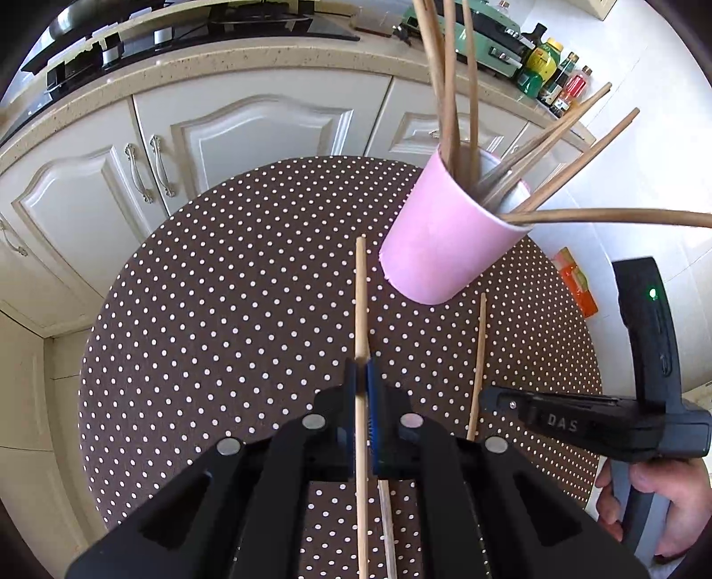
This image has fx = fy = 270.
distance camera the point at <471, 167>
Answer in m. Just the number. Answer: 0.169
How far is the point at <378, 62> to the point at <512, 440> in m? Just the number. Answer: 0.504
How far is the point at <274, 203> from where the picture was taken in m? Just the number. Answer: 0.230
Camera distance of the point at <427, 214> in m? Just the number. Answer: 0.162
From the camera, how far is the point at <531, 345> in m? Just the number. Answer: 0.242
